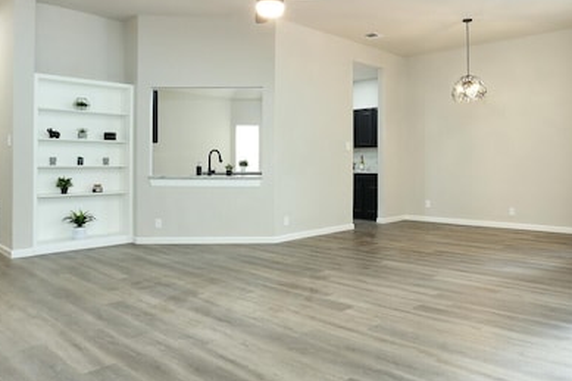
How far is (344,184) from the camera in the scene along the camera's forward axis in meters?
7.36

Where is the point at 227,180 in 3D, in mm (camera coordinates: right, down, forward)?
(-743, -144, 6279)

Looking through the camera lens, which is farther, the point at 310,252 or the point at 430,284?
the point at 310,252

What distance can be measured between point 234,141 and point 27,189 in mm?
2436

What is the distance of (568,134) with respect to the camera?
6.84m

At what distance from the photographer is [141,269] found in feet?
16.1

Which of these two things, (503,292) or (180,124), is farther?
(180,124)

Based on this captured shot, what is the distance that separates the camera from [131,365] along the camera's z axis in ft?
8.79

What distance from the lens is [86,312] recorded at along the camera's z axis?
359 centimetres

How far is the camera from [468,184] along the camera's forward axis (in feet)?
26.2

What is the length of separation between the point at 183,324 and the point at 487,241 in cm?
447

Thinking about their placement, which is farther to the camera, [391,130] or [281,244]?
[391,130]

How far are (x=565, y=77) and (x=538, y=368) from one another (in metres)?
5.78

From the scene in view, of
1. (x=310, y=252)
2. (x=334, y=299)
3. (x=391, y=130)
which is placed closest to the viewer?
(x=334, y=299)

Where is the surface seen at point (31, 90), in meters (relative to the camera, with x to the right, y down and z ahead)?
(-2.88, -1.15, 5.66)

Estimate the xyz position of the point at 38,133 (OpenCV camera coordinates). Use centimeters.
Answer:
(-290, -69, 589)

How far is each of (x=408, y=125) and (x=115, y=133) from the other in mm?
4923

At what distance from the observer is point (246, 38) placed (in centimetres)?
621

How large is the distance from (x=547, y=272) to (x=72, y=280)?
4.39 metres

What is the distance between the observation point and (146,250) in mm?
5855

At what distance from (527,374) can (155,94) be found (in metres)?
5.27

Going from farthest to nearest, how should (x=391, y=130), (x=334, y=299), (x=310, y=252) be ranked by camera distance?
(x=391, y=130) > (x=310, y=252) > (x=334, y=299)

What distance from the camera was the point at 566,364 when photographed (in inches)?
98.2
